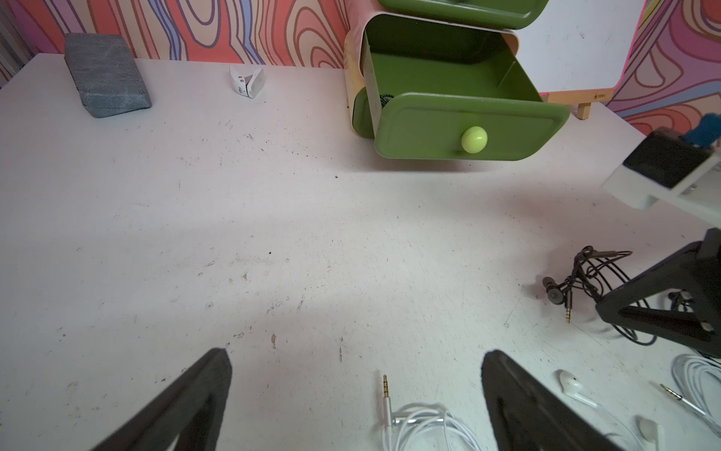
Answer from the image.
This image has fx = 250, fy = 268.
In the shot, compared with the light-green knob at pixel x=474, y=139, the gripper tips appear lower.
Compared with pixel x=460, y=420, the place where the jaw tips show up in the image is higher.
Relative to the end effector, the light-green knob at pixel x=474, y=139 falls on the right.
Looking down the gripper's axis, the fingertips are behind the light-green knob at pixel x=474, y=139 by 19.0 centimeters.
